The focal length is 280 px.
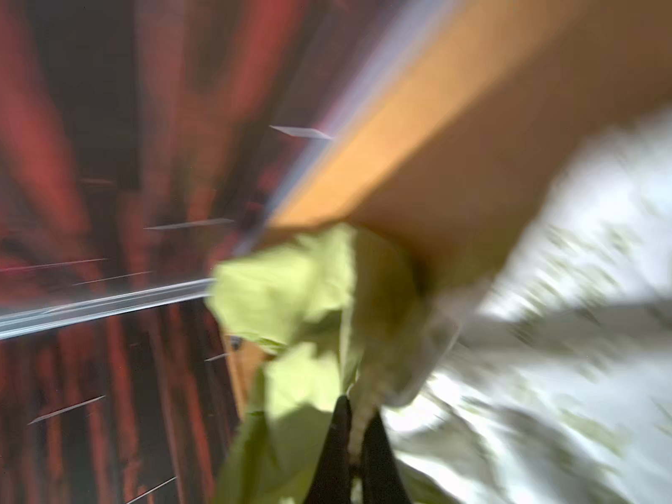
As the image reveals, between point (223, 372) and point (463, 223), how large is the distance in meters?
0.854

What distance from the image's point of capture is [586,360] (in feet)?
0.441

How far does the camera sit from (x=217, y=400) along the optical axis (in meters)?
0.821

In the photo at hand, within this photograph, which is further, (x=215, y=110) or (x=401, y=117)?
(x=215, y=110)

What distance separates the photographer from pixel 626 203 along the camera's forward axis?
12.0 cm

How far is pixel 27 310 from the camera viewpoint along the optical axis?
617 mm

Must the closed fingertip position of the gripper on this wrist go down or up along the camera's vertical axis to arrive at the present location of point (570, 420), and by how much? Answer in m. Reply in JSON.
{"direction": "down", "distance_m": 0.035}

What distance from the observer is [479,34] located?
0.165 m

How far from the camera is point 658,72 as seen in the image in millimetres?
109

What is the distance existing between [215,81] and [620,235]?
273 millimetres

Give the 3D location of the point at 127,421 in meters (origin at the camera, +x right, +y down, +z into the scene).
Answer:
(-0.500, 0.382, 0.714)

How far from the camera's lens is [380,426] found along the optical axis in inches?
2.92

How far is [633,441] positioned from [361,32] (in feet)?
0.947

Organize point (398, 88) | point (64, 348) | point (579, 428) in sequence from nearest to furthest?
1. point (579, 428)
2. point (398, 88)
3. point (64, 348)

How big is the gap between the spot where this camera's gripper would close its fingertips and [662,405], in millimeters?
142

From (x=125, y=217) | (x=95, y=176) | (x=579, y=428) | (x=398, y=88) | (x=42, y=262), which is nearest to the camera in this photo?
(x=579, y=428)

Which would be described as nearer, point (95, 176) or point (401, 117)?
point (401, 117)

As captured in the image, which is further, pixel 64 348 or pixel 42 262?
pixel 64 348

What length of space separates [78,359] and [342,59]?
0.861 meters

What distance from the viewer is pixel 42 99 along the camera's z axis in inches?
7.75

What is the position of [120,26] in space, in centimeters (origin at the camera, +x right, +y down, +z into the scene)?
(-12.4, -12.2, 17.0)

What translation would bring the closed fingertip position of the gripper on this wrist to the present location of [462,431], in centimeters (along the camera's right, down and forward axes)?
(8.4, 6.8, 9.8)

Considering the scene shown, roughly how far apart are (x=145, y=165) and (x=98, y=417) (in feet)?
2.286

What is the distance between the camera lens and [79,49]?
17.5 centimetres

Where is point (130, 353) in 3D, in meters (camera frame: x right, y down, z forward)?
(-0.522, 0.243, 0.756)

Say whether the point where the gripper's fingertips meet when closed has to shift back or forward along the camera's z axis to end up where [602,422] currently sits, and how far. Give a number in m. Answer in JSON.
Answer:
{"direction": "forward", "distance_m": 0.038}

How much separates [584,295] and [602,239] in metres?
0.027
